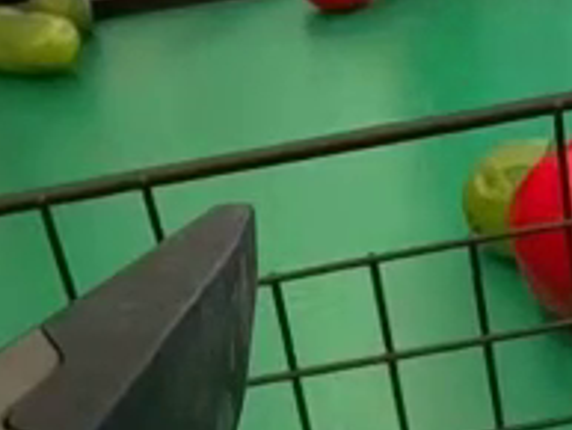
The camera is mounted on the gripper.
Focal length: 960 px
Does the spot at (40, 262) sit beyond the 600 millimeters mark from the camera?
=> Nope
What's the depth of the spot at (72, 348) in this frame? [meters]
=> 0.075 meters.
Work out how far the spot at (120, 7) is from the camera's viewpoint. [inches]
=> It's 30.2 inches away.
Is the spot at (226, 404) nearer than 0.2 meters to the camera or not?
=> Yep
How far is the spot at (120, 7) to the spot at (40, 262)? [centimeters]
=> Straight line: 35.9 centimeters.
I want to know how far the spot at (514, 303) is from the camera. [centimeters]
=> The spot at (514, 303) sits about 35.6 centimeters away.
